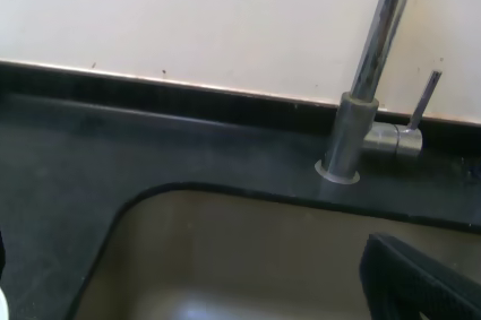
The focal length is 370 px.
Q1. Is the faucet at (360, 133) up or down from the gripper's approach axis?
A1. Down

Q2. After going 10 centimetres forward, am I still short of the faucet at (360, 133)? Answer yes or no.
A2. Yes

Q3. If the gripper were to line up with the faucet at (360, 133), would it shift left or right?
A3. right

